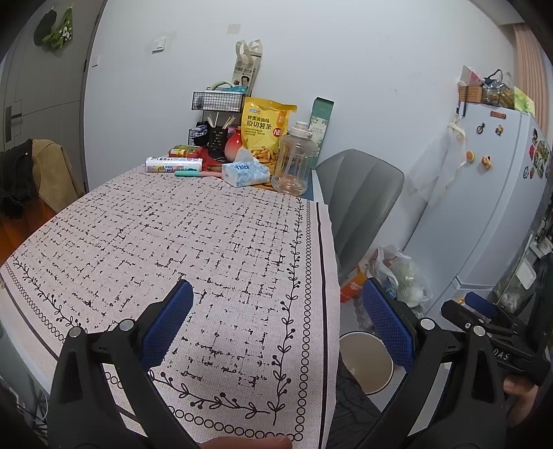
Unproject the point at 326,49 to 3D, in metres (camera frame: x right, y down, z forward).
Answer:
(0.251, -0.854, 0.780)

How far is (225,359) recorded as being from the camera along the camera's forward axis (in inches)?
8.49

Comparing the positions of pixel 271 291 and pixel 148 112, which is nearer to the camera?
pixel 271 291

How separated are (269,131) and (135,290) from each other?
27.39 inches

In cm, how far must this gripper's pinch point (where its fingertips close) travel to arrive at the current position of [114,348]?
10.0

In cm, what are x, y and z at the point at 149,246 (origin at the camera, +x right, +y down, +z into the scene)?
(-23.7, 4.6, 34.7)

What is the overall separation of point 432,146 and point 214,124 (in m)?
1.166

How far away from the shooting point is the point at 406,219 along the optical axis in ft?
3.798

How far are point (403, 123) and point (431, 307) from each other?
0.978 m

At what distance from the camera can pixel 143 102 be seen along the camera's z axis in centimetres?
100.1

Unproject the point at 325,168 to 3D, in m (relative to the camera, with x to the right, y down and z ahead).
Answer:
(0.247, -0.265, 1.015)

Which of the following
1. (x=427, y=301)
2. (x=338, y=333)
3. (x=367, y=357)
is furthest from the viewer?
(x=427, y=301)

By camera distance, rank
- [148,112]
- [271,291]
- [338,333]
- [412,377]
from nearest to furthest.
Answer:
1. [412,377]
2. [338,333]
3. [271,291]
4. [148,112]

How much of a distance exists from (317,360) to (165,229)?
369 millimetres

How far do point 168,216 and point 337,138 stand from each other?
890 millimetres

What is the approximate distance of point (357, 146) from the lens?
1002 millimetres

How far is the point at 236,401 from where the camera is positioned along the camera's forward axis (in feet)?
0.560

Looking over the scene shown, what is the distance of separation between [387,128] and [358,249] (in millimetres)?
664

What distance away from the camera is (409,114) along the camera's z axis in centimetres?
86.4

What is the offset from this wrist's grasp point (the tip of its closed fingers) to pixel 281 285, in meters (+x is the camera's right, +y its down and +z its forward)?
(0.009, 0.072, 0.216)

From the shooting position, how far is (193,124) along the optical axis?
1053mm

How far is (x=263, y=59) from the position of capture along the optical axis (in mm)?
846

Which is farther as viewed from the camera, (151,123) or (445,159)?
(151,123)

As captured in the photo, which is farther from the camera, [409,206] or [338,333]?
[409,206]

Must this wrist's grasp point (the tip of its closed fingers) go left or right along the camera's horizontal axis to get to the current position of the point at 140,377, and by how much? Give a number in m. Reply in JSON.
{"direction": "left", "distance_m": 0.041}

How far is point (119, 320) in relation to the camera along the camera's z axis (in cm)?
20.9

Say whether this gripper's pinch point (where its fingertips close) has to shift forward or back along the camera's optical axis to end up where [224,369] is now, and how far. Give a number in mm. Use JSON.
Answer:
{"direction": "forward", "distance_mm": 73}
